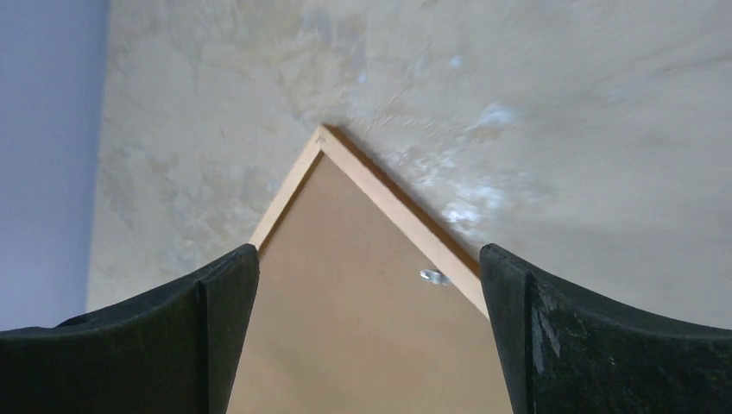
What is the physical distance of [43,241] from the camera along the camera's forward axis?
54.8 cm

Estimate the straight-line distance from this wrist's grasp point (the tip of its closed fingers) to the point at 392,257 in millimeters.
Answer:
137

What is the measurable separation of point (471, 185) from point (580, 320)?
179 mm

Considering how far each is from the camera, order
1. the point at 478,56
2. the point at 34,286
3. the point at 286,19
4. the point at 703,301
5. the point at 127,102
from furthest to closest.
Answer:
1. the point at 34,286
2. the point at 127,102
3. the point at 286,19
4. the point at 478,56
5. the point at 703,301

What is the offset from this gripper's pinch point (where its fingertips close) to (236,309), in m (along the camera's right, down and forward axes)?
(-0.043, 0.016, -0.027)

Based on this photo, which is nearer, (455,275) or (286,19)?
(455,275)

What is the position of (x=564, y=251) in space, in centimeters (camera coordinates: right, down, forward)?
(11.4, 2.3, 22.2)

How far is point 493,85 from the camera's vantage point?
0.791 feet

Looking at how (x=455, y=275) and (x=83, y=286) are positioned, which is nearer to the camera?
(x=455, y=275)

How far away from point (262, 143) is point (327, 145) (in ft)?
0.29

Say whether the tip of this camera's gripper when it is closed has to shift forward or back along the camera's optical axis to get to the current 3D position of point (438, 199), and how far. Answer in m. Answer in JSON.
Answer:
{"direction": "forward", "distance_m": 0.114}

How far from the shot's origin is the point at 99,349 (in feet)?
0.20

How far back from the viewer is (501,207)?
0.790 ft

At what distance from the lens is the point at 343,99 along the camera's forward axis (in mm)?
305

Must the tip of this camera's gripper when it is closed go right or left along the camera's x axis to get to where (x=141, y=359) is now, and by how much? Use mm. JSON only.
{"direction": "left", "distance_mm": 44}

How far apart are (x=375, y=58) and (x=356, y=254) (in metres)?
0.15

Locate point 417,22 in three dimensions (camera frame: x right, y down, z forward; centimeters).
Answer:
(3.2, -13.7, 26.8)

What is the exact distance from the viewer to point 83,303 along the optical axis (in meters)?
0.60

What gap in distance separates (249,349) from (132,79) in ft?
1.24

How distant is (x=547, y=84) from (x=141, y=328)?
235mm

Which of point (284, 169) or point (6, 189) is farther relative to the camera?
point (6, 189)

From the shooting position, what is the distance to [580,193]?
0.22 metres

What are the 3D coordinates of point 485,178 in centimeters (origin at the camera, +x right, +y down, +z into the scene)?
(7.4, -2.3, 24.6)

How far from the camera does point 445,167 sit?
0.854ft

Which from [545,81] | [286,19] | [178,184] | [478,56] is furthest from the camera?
[178,184]

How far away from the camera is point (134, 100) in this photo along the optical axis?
480 millimetres

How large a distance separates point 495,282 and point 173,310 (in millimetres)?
100
